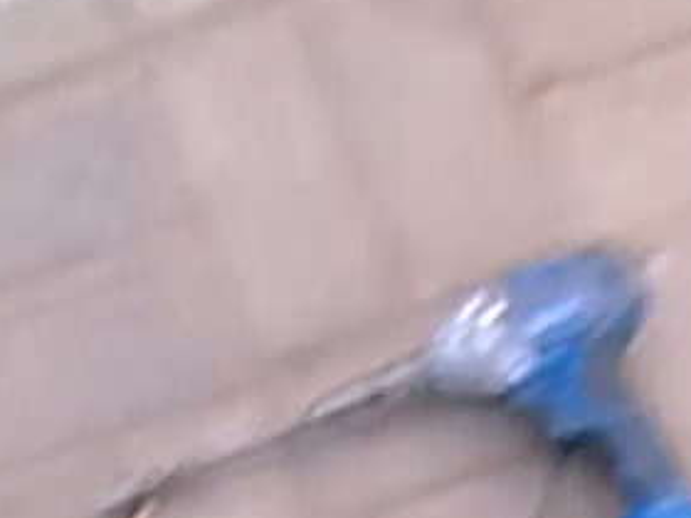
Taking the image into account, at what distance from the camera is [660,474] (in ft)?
2.976

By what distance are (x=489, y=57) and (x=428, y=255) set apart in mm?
121

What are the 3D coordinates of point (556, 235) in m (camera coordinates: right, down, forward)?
(0.125, -0.014, 0.942)

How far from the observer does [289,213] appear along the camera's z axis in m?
0.934

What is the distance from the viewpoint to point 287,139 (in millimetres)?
932

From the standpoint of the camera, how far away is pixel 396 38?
932mm

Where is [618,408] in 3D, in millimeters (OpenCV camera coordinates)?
(155, 85, 894)

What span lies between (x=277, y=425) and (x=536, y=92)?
248mm

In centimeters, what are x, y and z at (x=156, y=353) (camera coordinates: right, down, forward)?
(-11.0, 5.5, 92.5)

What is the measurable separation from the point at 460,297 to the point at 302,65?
162mm

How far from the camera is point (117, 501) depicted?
2.917 ft

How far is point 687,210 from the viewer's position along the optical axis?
0.953 metres

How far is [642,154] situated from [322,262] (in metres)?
0.202

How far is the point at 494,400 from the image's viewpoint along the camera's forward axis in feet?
2.996

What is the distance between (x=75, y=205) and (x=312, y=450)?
194 millimetres

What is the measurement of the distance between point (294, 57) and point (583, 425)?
26.9cm

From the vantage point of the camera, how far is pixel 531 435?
915 mm

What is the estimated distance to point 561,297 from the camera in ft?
2.874
